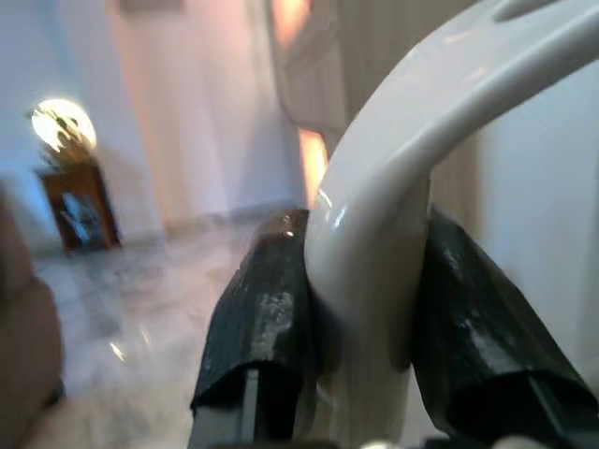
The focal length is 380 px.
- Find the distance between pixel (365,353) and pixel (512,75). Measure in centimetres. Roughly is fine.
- Roughly 6 cm
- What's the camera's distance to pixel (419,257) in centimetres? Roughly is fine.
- Roughly 6 cm
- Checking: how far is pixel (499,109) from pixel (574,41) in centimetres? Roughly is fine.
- Roughly 2 cm
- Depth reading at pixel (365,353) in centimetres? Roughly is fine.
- Roughly 7 cm
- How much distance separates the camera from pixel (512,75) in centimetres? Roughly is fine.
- Roughly 8 cm
